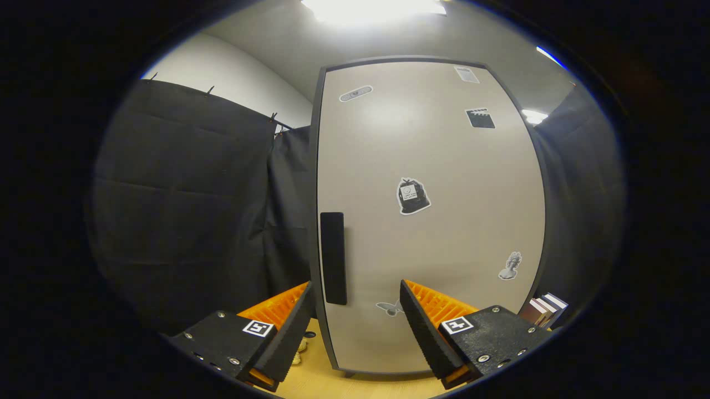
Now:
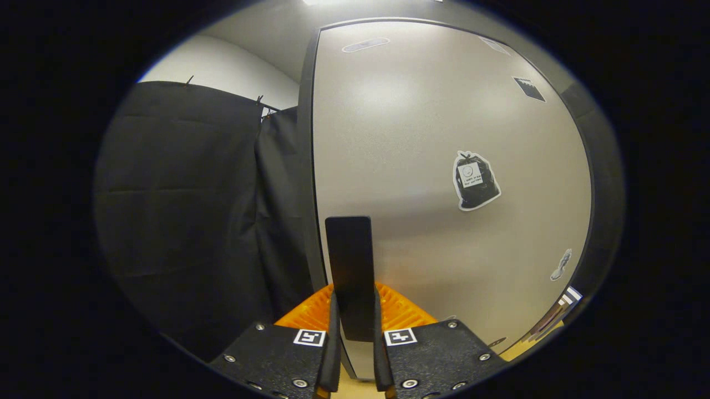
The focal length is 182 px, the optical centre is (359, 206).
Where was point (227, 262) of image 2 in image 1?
[233, 263]
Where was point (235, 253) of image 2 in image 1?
[241, 256]
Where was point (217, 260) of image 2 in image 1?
[224, 260]
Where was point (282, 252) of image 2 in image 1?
[285, 258]
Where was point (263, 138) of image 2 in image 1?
[276, 154]
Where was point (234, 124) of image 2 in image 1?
[250, 138]
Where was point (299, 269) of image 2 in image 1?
[300, 275]
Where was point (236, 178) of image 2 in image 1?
[249, 188]
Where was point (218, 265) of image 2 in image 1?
[224, 264]
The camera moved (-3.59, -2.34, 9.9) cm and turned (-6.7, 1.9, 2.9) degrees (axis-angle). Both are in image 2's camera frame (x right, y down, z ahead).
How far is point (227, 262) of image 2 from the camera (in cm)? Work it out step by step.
Match in image 1: (233, 263)
Lens distortion: too large to triangulate
Depth by eye: about 75.3 cm
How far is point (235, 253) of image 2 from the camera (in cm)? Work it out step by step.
Match in image 1: (241, 256)
Lens distortion: too large to triangulate
Depth by eye: about 80.9 cm
